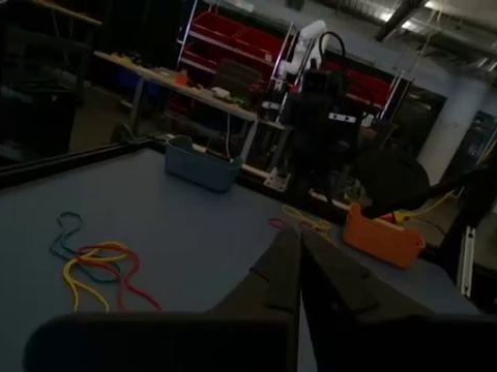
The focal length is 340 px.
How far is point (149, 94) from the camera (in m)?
3.53
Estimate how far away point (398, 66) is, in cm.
437.9
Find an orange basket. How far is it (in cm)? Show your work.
Position in the image: (391, 243)
Endpoints: (347, 222), (418, 254)
Size in the image = sqrt((418 - 347)^2 + (254 - 222)^2) = 78 px
True size ≈ 14.1 cm
Distance from the camera = focal length * true size / size in the image = 340 * 14.1 / 78 = 61.5 cm
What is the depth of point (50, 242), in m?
0.37
